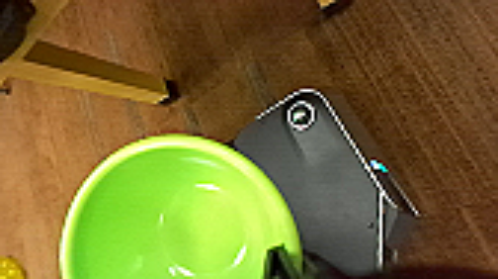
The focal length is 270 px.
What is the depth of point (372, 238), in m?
0.44
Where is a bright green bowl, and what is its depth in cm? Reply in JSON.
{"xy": [179, 215], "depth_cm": 16.7}
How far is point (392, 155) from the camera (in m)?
0.71
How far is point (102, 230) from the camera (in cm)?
15.1
